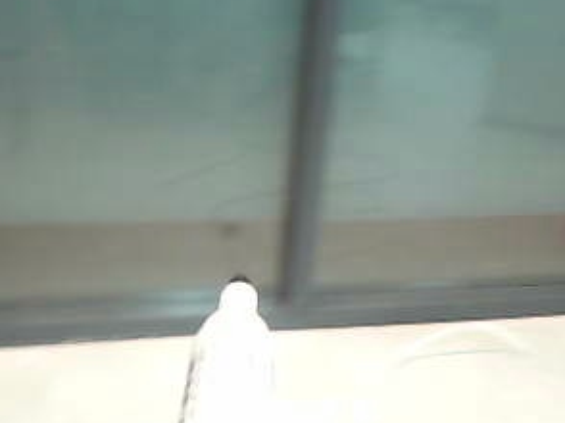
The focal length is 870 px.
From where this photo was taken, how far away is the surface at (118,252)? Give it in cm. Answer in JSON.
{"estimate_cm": 182.7}
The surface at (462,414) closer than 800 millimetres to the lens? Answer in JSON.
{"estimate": false}
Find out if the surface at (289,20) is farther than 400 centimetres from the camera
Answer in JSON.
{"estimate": false}
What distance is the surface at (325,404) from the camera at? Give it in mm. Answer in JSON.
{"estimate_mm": 1752}
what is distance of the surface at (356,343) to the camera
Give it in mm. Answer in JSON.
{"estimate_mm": 2008}
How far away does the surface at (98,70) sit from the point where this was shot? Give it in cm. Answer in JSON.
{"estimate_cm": 166.5}
